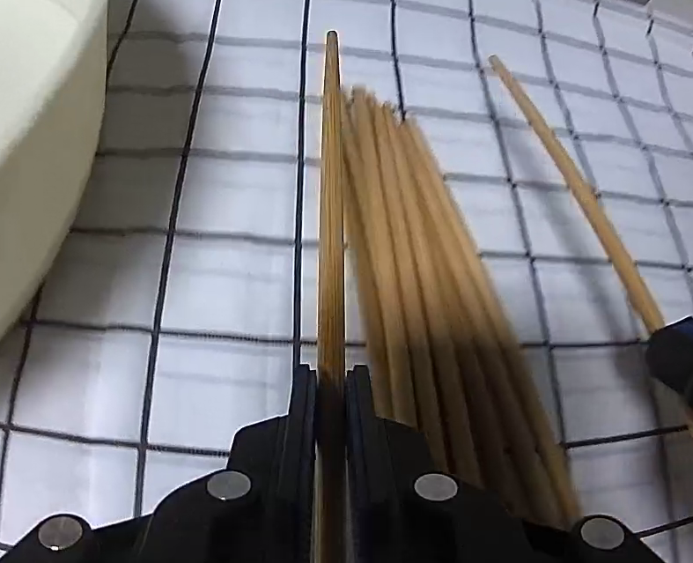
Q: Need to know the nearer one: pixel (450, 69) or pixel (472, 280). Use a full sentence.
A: Of pixel (450, 69) and pixel (472, 280), the one in front from the camera's view is pixel (472, 280).
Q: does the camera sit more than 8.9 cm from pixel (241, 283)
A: yep
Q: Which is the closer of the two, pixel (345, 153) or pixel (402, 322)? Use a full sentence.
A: Checking pixel (345, 153) against pixel (402, 322), the one with less depth is pixel (402, 322).
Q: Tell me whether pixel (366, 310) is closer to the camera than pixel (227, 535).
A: nope
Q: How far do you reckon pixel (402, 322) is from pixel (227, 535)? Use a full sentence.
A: The segment joining pixel (402, 322) and pixel (227, 535) has a length of 11.9 cm.
